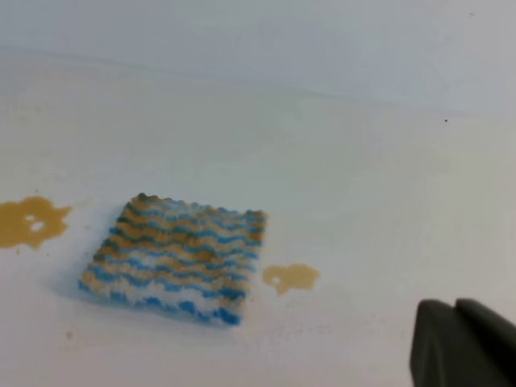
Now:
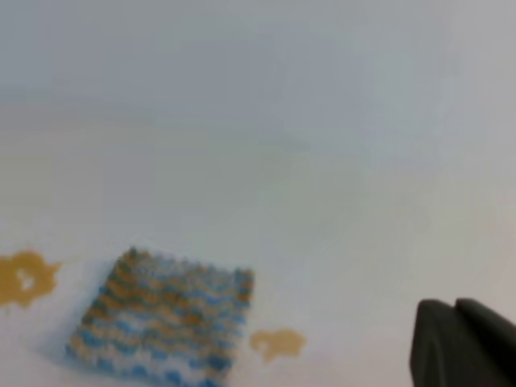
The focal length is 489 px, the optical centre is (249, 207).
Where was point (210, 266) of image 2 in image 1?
[221, 208]
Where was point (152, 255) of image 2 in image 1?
[161, 199]
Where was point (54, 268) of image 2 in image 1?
[63, 212]
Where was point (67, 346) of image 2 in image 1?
[79, 281]
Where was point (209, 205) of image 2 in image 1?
[216, 152]
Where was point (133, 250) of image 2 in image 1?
[142, 195]
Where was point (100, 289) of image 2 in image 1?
[110, 229]
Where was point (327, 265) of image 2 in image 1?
[339, 205]
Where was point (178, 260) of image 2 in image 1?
[188, 203]
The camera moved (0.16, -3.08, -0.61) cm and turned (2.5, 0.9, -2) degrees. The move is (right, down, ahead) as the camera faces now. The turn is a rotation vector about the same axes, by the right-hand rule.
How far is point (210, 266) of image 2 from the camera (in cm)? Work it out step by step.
Same point in image 1: (221, 208)
Lens distortion: small
With the camera's turn undone = (221, 208) rotated by (-2.5, -0.9, 2) degrees = (213, 228)
Disparity in y = 228 − 266 = -38 px
Pixels from centre = 228 − 207 = 21 px
Depth = (focal length × move down − pixels from centre × move ahead) / disparity = (489 × (-3.08) − 21 × (-0.61)) / (-38) = (-1506.12 − (-12.81)) / (-38) = -1493.31 / (-38) = 39.3 cm
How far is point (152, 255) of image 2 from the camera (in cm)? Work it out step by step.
Same point in image 1: (161, 199)
Lens distortion: small
With the camera's turn undone = (161, 199) rotated by (-2.5, -0.9, 2) degrees = (153, 217)
Disparity in y = 217 − 255 = -38 px
Pixels from centre = 217 − 207 = 10 px
Depth = (focal length × move down − pixels from centre × move ahead) / disparity = (489 × (-3.08) − 10 × (-0.61)) / (-38) = (-1506.12 − (-6.1)) / (-38) = -1500.02 / (-38) = 39.5 cm
